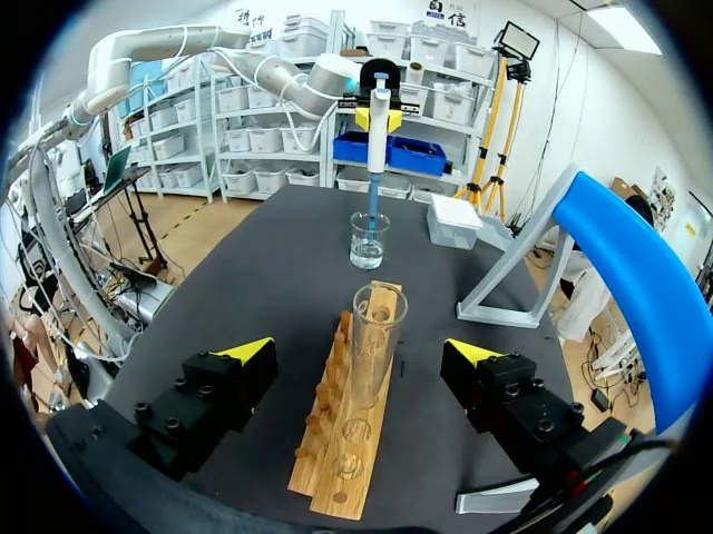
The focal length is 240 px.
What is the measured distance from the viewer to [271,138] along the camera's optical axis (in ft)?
5.529

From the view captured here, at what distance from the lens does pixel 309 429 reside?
188 millimetres

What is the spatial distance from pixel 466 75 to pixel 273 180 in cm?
181.8

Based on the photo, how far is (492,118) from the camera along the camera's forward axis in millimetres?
1179

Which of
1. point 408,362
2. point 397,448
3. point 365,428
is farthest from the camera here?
point 408,362

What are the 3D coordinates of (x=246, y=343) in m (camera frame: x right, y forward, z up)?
(-0.153, 0.275, -0.112)

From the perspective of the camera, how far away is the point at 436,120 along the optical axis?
1.386 m

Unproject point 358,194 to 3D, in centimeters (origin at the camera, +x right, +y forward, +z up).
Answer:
(-0.8, 66.2, 19.0)

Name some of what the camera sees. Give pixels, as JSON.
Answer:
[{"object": "wooden rack", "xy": [339, 468]}, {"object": "clear glass test tube", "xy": [375, 333]}]

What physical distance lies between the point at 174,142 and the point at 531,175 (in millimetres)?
4171

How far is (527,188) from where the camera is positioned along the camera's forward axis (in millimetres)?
1930

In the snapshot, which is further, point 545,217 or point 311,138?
point 311,138

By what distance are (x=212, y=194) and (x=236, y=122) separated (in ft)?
2.939

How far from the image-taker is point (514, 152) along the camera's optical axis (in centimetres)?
176.3

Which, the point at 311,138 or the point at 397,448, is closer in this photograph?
the point at 397,448

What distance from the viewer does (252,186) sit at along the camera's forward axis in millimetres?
2061

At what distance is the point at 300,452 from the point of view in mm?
158

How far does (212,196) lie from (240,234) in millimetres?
2287
